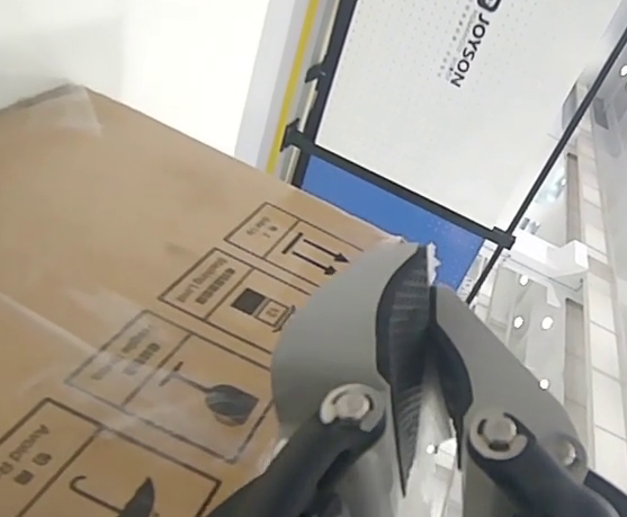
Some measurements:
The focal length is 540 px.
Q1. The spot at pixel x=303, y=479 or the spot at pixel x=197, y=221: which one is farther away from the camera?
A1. the spot at pixel x=197, y=221

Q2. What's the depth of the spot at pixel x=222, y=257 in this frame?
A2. 0.201 metres

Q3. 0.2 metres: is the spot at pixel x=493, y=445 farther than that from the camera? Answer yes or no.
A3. no

